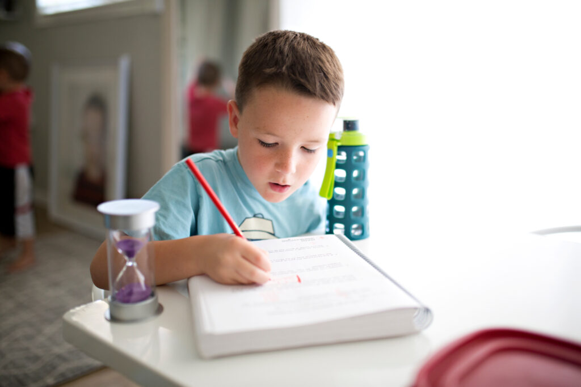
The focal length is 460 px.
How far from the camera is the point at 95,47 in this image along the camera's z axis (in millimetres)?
2980

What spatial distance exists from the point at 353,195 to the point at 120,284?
470mm

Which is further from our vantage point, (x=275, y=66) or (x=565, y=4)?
(x=565, y=4)

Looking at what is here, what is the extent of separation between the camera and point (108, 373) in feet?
4.94

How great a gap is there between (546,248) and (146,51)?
2.36 meters

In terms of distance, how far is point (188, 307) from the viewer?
58cm

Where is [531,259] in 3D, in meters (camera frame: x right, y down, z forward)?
(0.42, 0.12, 0.79)

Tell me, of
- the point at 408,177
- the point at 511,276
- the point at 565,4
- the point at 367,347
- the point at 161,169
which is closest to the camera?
the point at 367,347

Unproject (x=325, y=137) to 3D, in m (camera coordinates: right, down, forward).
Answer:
(0.06, -0.10, 0.83)

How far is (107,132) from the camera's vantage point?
2773 mm

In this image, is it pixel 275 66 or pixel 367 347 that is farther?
pixel 275 66

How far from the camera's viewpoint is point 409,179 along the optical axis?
1.61 metres

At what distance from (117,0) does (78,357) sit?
2082 mm

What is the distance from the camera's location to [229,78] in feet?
7.06

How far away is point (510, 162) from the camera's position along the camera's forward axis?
1.40m

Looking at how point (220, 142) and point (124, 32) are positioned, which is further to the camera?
point (124, 32)

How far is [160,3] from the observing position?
7.81ft

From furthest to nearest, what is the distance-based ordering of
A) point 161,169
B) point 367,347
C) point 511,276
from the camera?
point 161,169 → point 511,276 → point 367,347

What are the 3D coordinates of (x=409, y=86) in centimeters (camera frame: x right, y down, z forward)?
(41, -37, 155)

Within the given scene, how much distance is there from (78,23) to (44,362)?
243 centimetres

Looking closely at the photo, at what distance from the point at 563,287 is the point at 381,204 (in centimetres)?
101

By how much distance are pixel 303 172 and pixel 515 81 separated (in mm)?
864

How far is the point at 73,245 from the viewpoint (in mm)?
2676
